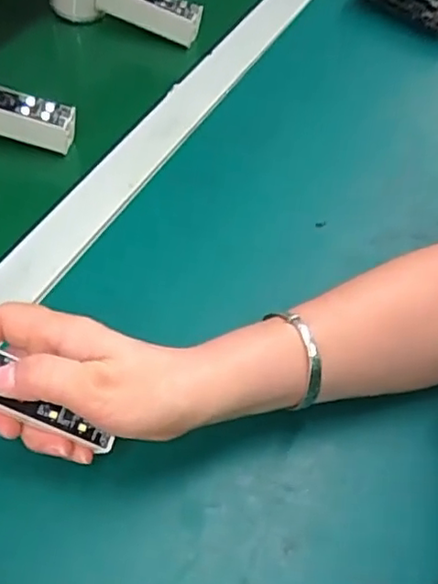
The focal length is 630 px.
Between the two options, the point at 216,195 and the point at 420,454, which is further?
the point at 216,195

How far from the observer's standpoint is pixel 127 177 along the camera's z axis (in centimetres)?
48.9

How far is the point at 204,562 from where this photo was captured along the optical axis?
0.338 metres

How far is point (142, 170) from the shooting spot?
0.495 m

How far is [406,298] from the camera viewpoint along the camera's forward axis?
14.24 inches

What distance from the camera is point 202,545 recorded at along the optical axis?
34.3 centimetres

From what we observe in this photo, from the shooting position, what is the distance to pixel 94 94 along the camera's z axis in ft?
2.245

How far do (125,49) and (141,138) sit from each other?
174mm

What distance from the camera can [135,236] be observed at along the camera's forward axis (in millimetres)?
502

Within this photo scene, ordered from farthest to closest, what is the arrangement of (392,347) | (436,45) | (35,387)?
(436,45) → (392,347) → (35,387)

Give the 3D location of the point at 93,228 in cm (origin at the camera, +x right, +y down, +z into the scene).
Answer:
(-9.3, -4.5, 46.2)

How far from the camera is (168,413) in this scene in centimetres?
29.9

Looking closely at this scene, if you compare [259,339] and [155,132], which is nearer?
[259,339]

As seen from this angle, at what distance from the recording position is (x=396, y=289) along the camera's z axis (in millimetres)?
369

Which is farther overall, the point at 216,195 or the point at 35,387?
the point at 216,195

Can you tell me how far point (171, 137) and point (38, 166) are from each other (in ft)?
0.382

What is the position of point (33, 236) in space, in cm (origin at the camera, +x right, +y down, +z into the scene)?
(-13.4, -3.8, 44.7)

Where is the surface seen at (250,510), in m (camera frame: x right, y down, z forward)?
(0.018, 0.126, 0.354)

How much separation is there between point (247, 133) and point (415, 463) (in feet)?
1.039

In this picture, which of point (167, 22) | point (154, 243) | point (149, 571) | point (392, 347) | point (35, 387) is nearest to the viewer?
point (35, 387)

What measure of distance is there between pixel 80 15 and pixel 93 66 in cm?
4.8

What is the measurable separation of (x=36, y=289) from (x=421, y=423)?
0.885 ft

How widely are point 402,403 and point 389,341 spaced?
0.058 m
